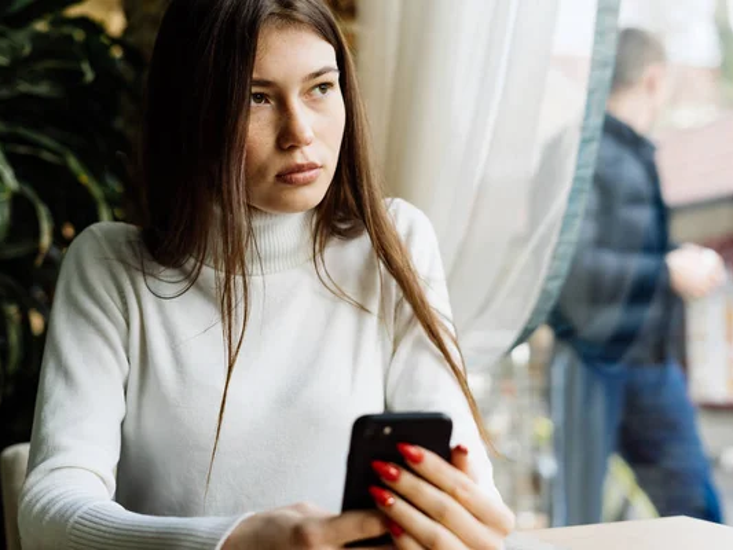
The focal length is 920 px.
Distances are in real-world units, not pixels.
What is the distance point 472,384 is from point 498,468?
297mm

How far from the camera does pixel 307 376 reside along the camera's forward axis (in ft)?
3.63

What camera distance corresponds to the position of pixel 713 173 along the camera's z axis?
150cm

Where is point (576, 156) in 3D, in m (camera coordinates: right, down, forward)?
(0.32, -0.18, 1.40)

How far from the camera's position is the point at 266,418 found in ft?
3.55

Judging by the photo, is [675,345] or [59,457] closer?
[59,457]

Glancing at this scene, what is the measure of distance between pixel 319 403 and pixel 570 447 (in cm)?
106

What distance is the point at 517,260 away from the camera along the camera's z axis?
1.48m

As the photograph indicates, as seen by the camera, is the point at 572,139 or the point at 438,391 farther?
the point at 572,139

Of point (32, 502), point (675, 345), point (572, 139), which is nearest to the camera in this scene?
point (32, 502)

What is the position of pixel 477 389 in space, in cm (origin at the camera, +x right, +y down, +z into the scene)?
(25, 26, 210)

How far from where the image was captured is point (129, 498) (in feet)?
3.61

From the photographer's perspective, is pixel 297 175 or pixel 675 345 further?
pixel 675 345

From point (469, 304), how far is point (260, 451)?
1.89ft

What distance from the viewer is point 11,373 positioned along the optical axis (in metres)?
1.94

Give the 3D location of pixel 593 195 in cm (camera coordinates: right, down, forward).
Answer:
(41, -14, 167)

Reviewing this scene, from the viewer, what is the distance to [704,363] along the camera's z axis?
158 centimetres

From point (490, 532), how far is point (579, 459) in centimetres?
129

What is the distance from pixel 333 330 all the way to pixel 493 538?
436mm

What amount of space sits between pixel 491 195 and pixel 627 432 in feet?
2.11

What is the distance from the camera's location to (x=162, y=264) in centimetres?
115

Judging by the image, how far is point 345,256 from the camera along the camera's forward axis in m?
1.18

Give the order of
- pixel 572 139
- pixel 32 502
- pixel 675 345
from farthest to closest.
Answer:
pixel 675 345 > pixel 572 139 > pixel 32 502
